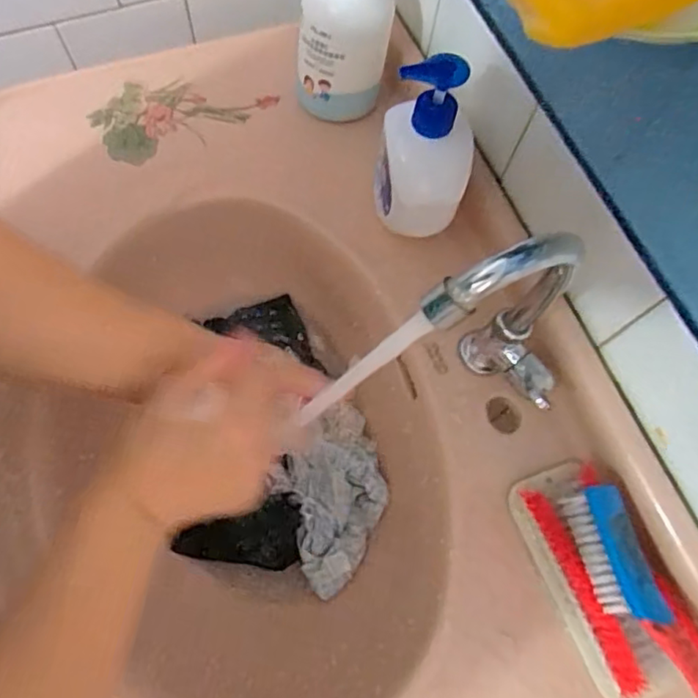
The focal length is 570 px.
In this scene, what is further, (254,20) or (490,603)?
(254,20)

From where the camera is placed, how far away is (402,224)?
0.471 metres

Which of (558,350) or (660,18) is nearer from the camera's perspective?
(660,18)

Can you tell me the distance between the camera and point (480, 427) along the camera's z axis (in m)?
0.451

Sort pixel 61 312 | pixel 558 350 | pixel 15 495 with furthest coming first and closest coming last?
pixel 558 350, pixel 15 495, pixel 61 312

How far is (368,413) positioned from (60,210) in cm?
33.8

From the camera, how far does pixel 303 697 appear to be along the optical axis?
0.412m

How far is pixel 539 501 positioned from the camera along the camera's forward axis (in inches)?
16.42

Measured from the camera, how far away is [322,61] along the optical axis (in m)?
0.469

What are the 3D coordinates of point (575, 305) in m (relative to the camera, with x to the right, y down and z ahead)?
(0.166, -0.038, 0.442)

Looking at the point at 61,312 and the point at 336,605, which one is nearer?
the point at 61,312

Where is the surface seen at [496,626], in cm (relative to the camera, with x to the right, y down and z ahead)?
(9.1, 17.1, 40.7)

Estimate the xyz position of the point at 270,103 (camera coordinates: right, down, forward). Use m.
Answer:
(-0.079, -0.251, 0.535)

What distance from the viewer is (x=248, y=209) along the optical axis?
1.644 feet

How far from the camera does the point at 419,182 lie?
0.441m

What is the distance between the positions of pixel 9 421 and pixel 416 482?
1.033 ft

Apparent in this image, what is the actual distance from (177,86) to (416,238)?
0.965 ft

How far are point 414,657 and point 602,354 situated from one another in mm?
240

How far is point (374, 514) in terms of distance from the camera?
50.2cm

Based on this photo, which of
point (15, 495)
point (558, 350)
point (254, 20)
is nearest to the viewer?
point (15, 495)

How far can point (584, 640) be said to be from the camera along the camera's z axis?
0.407 metres

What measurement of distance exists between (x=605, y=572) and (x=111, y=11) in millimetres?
683

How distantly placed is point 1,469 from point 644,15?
1.475 ft
